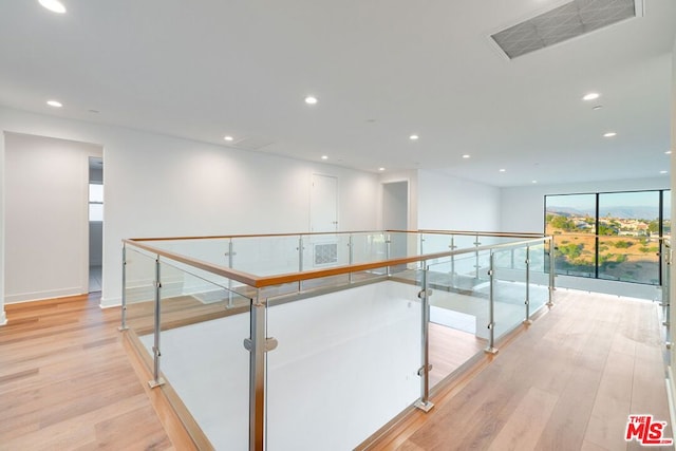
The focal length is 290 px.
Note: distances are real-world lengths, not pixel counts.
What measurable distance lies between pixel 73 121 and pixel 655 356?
722 centimetres

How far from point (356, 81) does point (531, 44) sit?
1.41 metres

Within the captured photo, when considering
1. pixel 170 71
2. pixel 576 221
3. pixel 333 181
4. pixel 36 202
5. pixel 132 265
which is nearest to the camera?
pixel 170 71

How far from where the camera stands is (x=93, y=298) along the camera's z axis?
181 inches

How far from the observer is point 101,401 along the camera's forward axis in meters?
2.08

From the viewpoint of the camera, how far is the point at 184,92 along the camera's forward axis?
3.11 meters

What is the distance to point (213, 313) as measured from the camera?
2.06 m

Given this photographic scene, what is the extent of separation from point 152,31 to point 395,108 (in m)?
2.44

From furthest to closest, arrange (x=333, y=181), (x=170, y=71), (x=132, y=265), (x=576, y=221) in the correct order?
1. (x=576, y=221)
2. (x=333, y=181)
3. (x=132, y=265)
4. (x=170, y=71)

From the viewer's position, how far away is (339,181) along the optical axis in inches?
287

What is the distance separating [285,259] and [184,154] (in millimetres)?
2431

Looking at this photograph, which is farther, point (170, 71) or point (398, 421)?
point (170, 71)

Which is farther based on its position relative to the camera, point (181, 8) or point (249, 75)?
point (249, 75)

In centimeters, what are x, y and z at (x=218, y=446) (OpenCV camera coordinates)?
(-67, 124, 165)

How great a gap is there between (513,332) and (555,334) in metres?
0.43

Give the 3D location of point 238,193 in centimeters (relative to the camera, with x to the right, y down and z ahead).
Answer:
(-186, -59, 550)

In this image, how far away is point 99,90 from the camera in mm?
3064

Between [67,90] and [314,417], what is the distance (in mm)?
3960

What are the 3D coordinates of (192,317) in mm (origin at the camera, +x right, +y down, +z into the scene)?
(-1149, 727, 2332)

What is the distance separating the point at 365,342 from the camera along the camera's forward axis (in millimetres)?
2008

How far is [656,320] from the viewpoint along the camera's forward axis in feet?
12.3

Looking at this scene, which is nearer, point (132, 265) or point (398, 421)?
point (398, 421)

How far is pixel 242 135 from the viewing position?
4.71 metres
